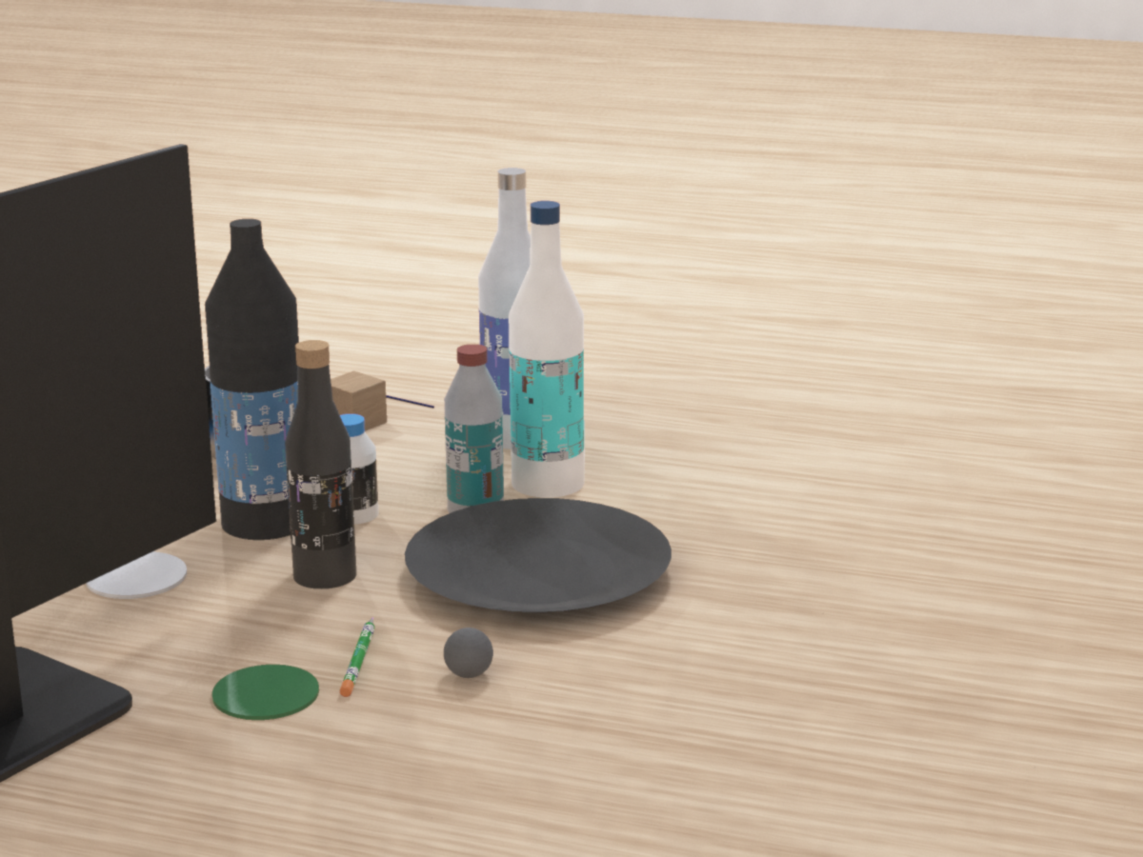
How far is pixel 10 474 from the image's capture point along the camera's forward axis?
1636 mm

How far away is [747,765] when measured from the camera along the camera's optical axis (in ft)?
5.277

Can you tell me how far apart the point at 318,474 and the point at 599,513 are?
30.4 cm

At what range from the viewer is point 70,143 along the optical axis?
353.2 cm

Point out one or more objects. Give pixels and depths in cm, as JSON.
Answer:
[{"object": "bottle", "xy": [319, 478], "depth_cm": 186.3}]

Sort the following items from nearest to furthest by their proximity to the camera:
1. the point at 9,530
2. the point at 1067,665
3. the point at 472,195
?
the point at 9,530
the point at 1067,665
the point at 472,195

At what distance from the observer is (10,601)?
166.4 centimetres

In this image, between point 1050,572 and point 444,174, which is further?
point 444,174

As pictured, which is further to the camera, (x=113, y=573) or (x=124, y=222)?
(x=113, y=573)

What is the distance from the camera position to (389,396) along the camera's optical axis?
2.367 metres

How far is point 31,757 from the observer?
161.0 centimetres

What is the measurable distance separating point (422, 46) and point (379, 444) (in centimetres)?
223.9

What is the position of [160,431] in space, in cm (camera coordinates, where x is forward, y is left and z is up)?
(176.3, 35.6, -0.3)

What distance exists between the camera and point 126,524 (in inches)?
69.01

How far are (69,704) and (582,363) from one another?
64.8 centimetres

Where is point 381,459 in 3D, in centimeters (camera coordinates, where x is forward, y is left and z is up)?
(219.7, 20.5, -3.3)

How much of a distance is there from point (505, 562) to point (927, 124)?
6.364 feet

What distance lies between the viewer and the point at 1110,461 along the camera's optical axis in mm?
2181
